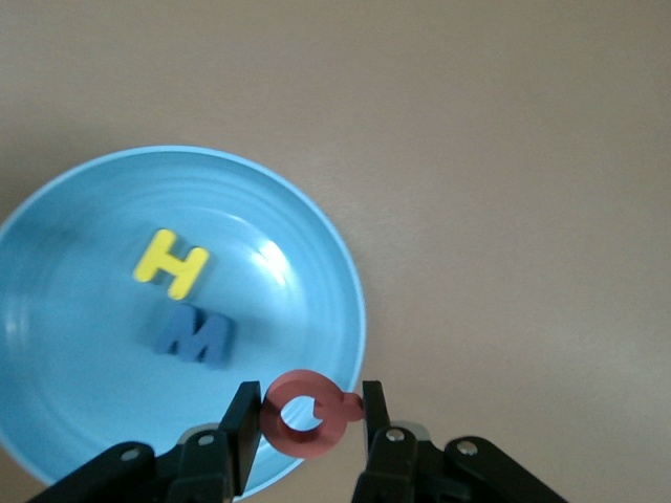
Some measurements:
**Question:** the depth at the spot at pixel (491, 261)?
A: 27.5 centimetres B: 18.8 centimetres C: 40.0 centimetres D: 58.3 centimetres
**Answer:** A

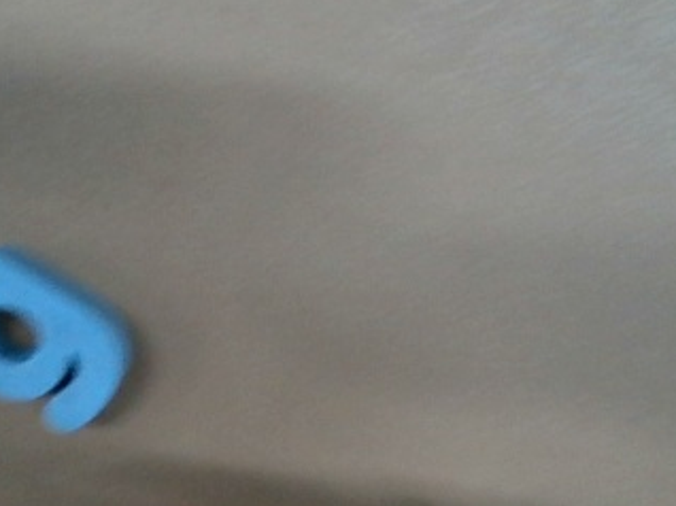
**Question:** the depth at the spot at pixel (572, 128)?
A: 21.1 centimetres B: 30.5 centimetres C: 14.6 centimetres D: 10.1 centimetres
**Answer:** C

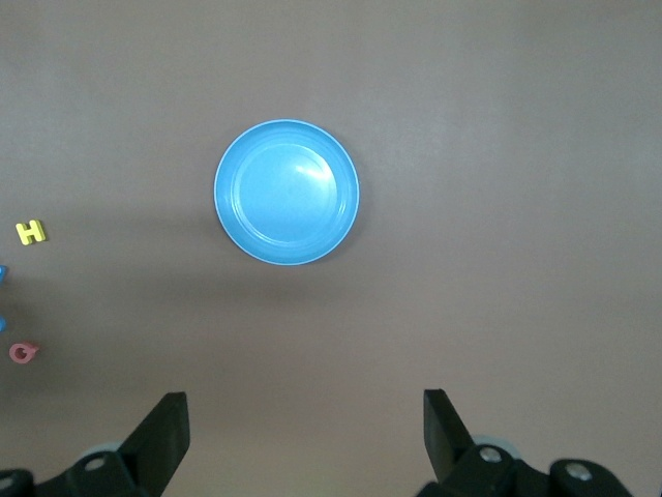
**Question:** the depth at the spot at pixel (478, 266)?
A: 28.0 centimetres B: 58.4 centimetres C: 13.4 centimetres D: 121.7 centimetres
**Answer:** B

